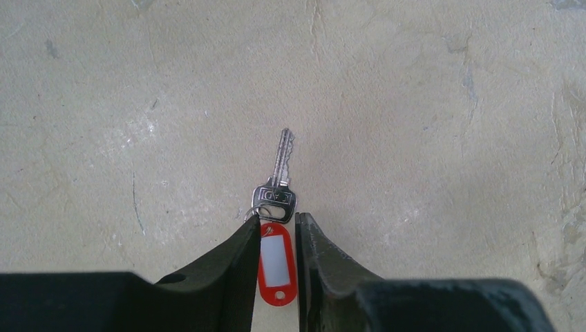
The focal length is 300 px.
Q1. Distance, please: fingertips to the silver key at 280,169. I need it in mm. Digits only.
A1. 32

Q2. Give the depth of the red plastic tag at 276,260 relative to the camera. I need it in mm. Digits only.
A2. 162

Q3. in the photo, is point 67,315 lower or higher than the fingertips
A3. lower

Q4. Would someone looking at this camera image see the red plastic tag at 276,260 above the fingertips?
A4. no

